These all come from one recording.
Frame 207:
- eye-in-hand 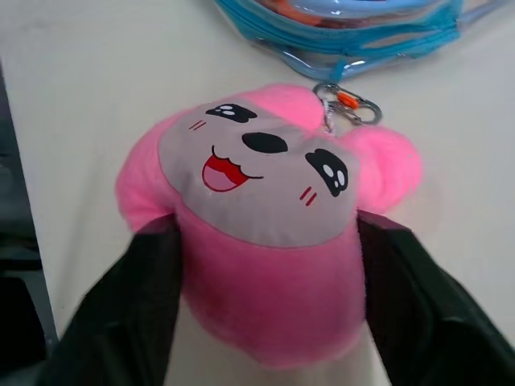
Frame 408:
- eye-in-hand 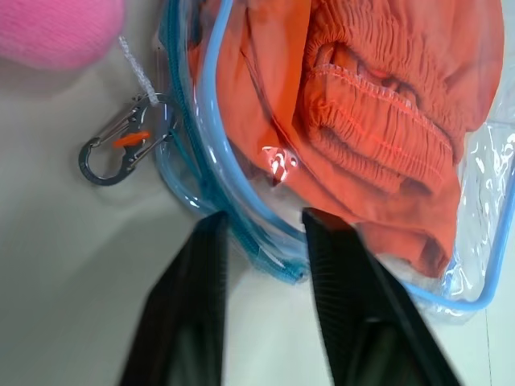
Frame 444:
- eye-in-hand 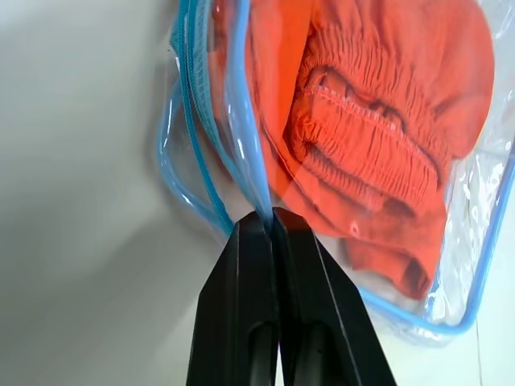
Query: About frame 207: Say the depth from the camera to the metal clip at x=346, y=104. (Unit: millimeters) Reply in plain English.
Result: Approximately 150 mm.
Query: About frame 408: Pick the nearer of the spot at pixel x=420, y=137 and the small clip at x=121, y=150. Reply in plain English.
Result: Closer: the small clip at x=121, y=150
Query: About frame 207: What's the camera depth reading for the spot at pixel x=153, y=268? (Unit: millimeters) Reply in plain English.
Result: Around 66 mm.
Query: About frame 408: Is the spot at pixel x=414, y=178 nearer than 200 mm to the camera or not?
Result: yes
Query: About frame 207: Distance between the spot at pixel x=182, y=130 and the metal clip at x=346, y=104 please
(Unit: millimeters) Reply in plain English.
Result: About 88 mm, straight-line.
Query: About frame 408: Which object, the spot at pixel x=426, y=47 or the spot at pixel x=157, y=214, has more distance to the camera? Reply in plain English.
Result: The spot at pixel x=426, y=47, by depth.
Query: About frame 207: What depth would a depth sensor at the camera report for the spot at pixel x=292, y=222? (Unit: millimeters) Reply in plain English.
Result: That's 75 mm.
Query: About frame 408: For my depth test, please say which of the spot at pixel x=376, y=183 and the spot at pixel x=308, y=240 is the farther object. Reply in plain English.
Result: That would be the spot at pixel x=376, y=183.
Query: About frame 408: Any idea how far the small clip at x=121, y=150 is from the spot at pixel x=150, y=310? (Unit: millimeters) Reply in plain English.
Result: ~63 mm
